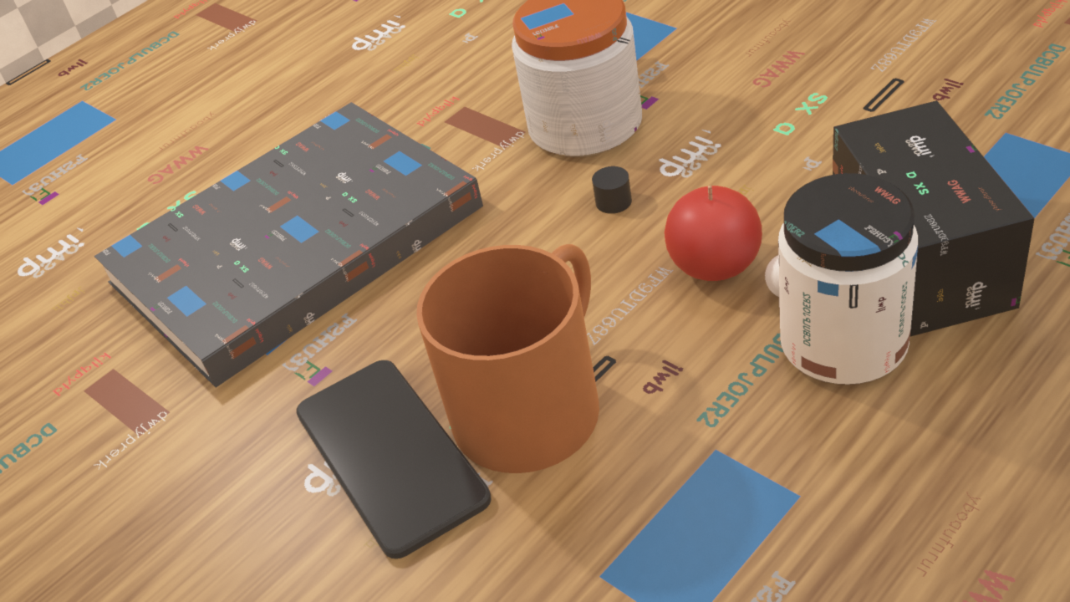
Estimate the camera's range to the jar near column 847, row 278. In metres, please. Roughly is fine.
0.65
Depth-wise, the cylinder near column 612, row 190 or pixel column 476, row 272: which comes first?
pixel column 476, row 272
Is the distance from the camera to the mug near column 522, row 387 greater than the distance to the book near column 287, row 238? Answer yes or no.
no
